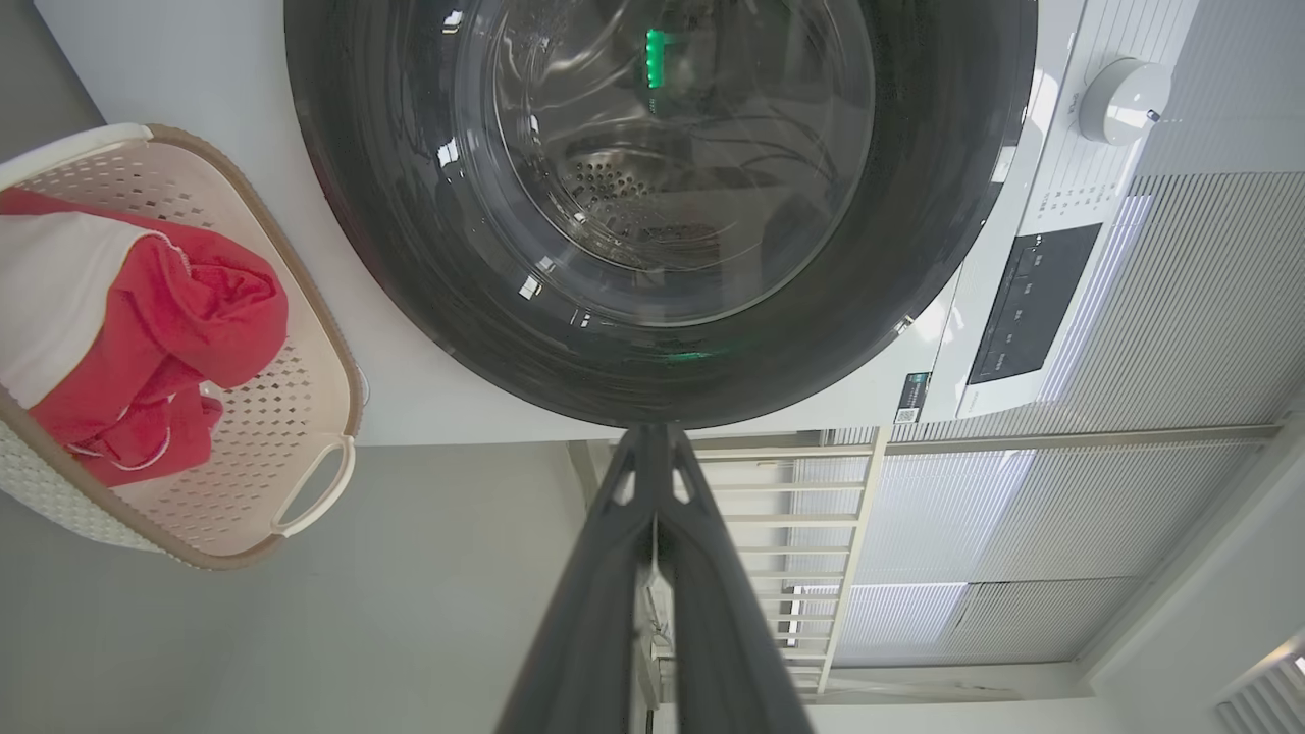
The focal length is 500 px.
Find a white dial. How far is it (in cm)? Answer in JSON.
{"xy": [1121, 97], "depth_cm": 35.5}
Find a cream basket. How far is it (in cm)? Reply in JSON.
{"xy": [316, 335], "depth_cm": 46.9}
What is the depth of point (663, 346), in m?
0.443
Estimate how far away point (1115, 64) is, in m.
0.349
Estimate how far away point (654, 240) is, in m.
0.449
